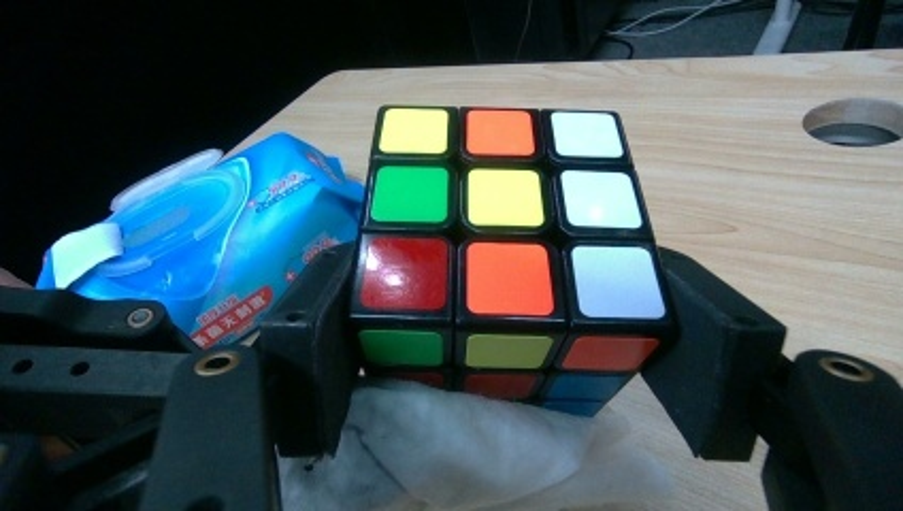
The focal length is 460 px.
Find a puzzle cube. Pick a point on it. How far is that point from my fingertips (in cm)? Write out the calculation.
Where the fingertips would meet: pixel (487, 282), depth ≈ 11.2 cm
Puzzle cube: pixel (510, 228), depth ≈ 7.7 cm
Ahead = object depth − fingertip depth = 7.7 − 11.2 = -3.5 cm
Right of the fingertips ≈ 0.1 cm
Down from the fingertips ≈ -1.1 cm
Total distance = √(ahead² + right² + down²) = √((-3.5)² + 0.1² + (-1.1)²) = 3.7 cm
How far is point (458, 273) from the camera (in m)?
0.072
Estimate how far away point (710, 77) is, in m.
0.342
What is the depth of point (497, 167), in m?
0.084
